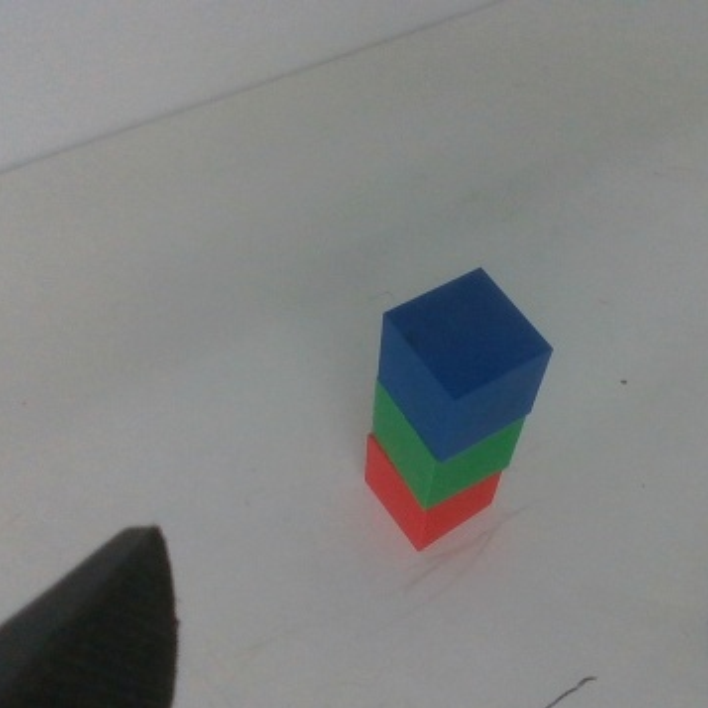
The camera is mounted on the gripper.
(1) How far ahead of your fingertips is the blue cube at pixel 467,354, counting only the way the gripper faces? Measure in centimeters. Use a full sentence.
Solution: The forward distance from the fingertips along the approach axis to the blue cube at pixel 467,354 is 22.9 cm.
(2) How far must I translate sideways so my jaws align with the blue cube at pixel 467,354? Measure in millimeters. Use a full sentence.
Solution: Laterally, the blue cube at pixel 467,354 lies away from the gripper tips by 13 mm to the right.
